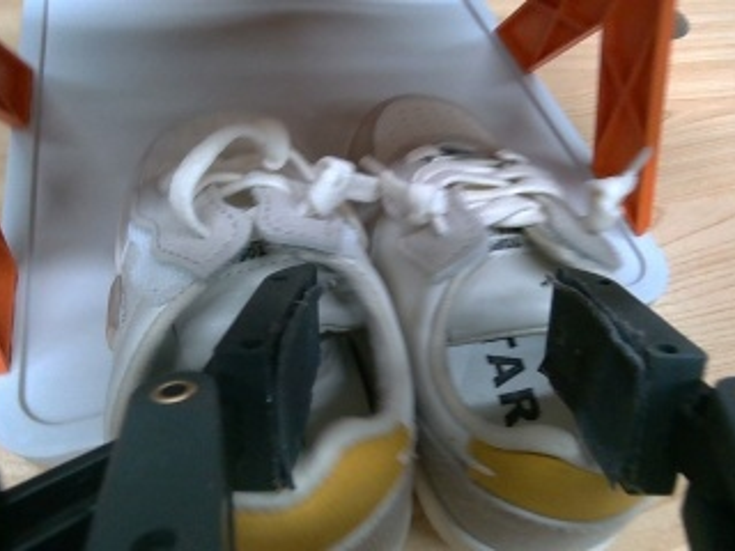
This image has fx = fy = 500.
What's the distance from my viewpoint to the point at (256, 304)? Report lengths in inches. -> Approximately 3.2 in.
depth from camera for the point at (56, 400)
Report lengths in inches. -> Approximately 6.0 in.
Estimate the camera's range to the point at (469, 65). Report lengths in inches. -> Approximately 10.2 in.
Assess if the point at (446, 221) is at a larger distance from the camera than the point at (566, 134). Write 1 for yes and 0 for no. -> 0
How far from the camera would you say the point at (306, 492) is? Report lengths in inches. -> Approximately 2.8 in.
